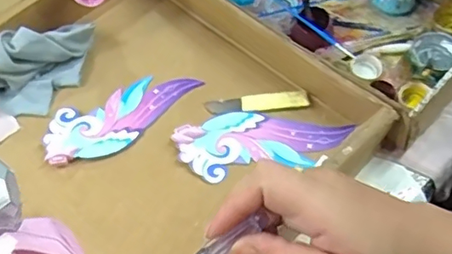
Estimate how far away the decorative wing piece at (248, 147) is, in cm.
52.9
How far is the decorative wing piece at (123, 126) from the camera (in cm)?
55.6
